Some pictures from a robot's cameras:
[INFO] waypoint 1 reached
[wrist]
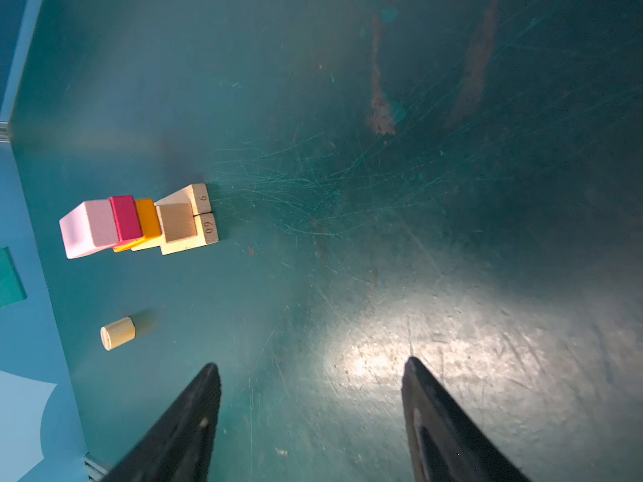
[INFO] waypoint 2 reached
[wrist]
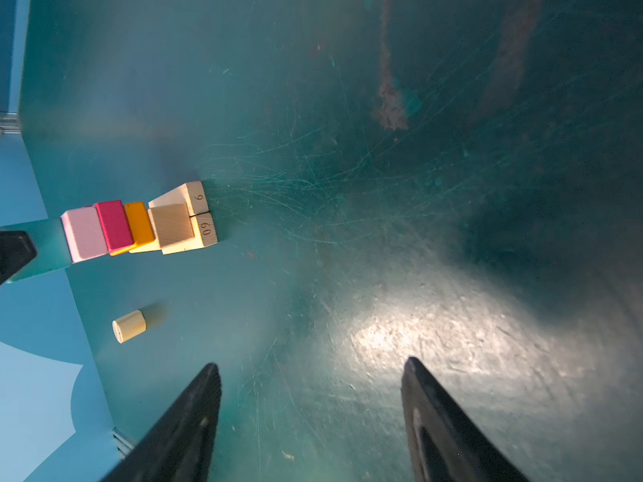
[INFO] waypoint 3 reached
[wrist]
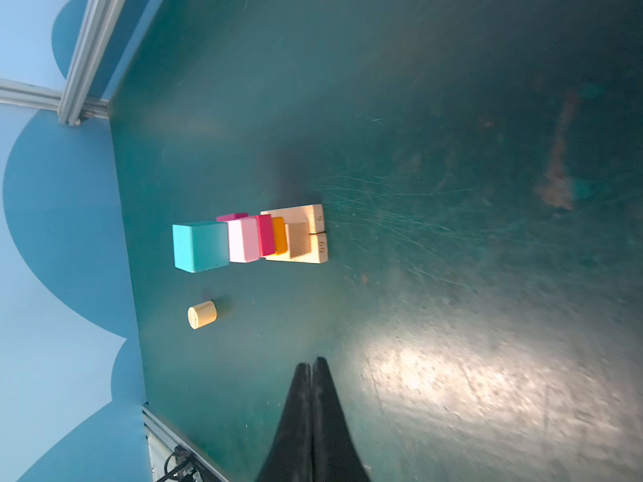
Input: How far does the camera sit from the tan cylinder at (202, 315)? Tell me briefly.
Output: Looks like 0.384 m.
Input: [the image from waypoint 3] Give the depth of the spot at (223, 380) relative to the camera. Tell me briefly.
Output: The camera is 0.413 m from the spot at (223, 380).
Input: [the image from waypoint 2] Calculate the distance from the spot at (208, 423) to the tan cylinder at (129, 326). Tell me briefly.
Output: About 0.344 m.
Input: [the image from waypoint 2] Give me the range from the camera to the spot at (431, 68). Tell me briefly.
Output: About 0.110 m from the camera.
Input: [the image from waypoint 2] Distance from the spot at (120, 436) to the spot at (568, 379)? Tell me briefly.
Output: My estimate is 0.819 m.
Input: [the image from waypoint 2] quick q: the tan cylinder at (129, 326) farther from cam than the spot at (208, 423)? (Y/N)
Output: Y
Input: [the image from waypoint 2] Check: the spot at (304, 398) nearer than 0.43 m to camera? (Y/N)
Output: Y
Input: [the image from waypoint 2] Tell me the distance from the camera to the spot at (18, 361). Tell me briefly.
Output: It's 0.544 m away.
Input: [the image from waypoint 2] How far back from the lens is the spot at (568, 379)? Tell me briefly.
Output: The depth is 0.113 m.
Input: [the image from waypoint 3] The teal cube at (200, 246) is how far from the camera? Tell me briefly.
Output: The camera is 0.183 m from the teal cube at (200, 246).
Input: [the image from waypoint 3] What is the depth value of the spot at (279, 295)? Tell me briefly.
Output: Close to 0.309 m.
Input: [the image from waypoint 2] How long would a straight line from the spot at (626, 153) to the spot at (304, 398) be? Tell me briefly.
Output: The distance is about 0.209 m.
